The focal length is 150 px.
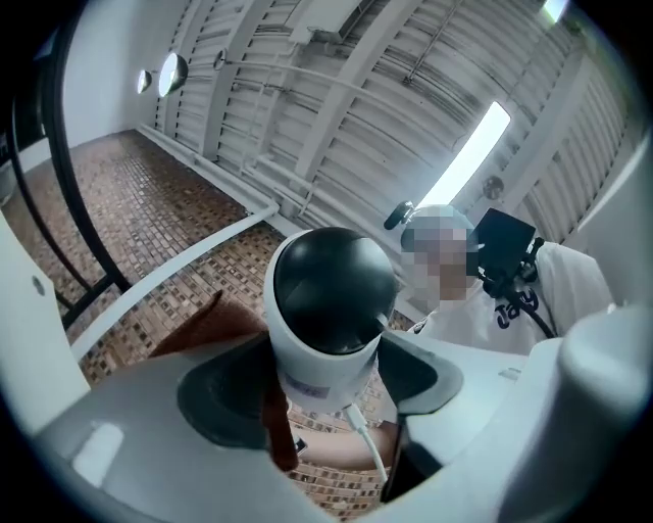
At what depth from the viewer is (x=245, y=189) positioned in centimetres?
169.2

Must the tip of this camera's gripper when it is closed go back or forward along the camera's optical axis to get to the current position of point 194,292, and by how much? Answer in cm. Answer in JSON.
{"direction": "forward", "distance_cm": 77.8}

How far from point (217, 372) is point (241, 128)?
284.1cm

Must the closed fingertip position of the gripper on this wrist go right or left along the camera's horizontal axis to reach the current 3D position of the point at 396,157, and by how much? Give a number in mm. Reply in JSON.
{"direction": "right", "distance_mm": 741}

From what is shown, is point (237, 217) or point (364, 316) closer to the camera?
point (364, 316)

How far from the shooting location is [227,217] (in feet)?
4.822

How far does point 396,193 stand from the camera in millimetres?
1596

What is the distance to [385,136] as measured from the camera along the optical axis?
1.307 meters

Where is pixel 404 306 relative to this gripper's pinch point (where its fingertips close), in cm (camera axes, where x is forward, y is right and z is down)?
(172.6, 101.5, 58.2)

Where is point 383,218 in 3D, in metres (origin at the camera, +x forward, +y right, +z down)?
(1.808, 0.705, -0.495)

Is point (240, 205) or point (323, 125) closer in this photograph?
point (323, 125)

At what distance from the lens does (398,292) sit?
189.1cm

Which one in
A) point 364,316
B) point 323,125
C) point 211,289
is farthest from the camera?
point 323,125

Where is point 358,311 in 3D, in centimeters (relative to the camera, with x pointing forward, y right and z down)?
(6.6, 1.5, 2.3)

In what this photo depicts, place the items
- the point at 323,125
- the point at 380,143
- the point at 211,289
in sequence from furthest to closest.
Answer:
the point at 380,143 > the point at 323,125 > the point at 211,289

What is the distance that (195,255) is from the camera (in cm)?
91.5

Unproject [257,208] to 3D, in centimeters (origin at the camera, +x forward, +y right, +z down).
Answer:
(176.6, -83.9, -60.7)

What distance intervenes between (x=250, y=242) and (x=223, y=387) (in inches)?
60.17

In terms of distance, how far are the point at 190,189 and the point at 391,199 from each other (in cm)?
244.0

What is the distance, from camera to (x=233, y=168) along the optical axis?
2135mm

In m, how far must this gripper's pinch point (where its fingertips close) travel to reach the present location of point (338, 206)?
1.524

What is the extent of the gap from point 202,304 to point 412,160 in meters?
2.263

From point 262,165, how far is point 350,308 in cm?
232.2

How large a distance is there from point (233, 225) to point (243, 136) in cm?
167.1

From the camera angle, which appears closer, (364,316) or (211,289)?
(364,316)

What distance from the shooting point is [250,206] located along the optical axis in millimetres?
1736

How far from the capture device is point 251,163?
1.719m
